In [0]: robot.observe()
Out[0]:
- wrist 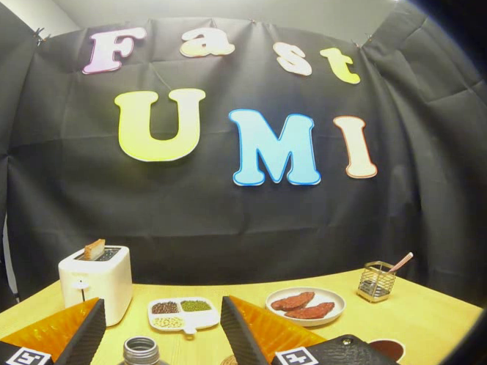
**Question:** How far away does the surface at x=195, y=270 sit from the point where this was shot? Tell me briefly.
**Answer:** About 709 millimeters from the camera.

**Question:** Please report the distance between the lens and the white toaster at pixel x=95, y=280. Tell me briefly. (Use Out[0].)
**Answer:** Maybe 330 millimeters.

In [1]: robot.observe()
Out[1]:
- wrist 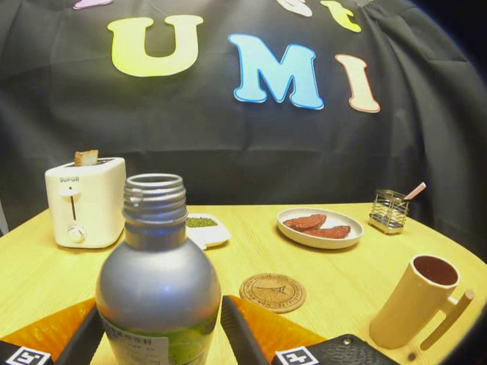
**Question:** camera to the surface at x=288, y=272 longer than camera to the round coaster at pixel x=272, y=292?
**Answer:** yes

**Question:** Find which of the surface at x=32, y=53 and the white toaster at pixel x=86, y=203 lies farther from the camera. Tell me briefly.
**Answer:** the surface at x=32, y=53

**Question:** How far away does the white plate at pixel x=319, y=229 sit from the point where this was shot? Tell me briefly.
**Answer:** 499 millimeters or so.

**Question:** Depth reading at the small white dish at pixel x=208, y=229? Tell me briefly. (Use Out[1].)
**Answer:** Roughly 468 millimeters.

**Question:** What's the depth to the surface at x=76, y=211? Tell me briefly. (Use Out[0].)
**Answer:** Somewhere near 640 millimeters.

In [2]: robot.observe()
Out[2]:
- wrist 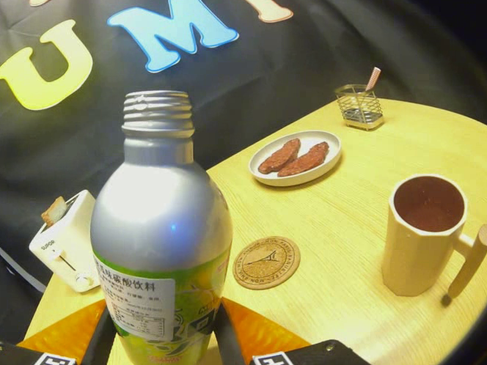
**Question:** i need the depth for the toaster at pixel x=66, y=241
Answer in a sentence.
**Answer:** Its depth is about 311 millimeters.

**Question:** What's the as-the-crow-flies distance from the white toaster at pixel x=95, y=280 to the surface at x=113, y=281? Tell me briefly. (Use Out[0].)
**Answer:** Just about 37 millimeters.

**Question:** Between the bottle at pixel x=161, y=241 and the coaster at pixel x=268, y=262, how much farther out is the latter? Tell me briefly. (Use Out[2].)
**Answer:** Roughly 242 millimeters farther from the camera.

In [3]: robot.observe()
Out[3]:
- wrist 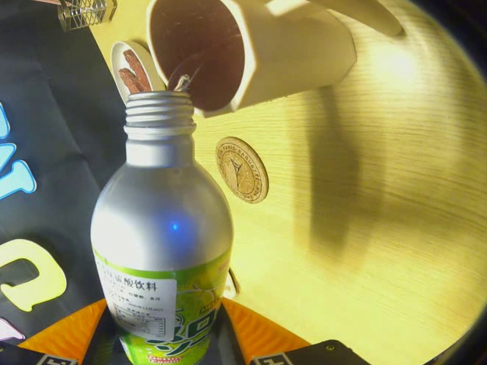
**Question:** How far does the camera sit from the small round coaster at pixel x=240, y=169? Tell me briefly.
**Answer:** Approximately 319 millimeters.

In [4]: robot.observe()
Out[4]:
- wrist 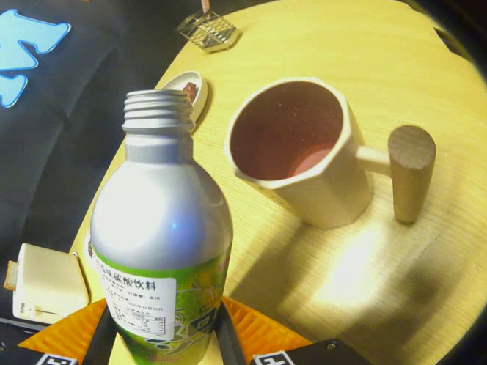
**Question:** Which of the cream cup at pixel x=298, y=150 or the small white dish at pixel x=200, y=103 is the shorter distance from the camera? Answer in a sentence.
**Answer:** The cream cup is nearer the lens.

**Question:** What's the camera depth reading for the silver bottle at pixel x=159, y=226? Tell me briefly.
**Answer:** Estimated at 75 millimeters.

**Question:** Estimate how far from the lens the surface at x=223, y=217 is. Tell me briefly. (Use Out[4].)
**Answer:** Around 95 millimeters.

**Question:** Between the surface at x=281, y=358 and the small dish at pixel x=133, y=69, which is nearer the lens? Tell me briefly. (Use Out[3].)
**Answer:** the surface at x=281, y=358

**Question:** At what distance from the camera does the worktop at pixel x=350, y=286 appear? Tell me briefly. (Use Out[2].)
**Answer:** About 244 millimeters from the camera.

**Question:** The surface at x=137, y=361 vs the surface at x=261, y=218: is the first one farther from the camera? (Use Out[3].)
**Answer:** no

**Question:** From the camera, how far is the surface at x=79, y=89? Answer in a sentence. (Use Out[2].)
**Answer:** I'd estimate 520 millimeters.

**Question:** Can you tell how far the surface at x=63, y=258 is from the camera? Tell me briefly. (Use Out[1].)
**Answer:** Maybe 281 millimeters.

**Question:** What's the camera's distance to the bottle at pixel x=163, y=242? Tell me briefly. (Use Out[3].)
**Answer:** 76 millimeters or so.

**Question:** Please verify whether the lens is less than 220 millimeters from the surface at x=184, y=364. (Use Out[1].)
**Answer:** yes

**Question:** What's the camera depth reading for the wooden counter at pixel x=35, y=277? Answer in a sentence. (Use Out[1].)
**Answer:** Its depth is about 213 millimeters.

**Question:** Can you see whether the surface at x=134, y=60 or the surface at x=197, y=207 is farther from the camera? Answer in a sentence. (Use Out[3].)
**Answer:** My answer is the surface at x=134, y=60.

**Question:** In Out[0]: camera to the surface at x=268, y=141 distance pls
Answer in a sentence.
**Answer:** It's roughly 836 millimeters from the lens.

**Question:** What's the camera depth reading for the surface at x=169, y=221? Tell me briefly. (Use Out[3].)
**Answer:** Maybe 78 millimeters.

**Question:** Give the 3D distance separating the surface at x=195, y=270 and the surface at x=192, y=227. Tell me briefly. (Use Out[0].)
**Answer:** About 166 millimeters.

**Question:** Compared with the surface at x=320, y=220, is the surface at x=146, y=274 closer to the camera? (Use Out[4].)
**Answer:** yes

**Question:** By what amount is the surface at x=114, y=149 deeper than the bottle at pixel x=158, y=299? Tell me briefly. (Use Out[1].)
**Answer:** About 546 millimeters further away.

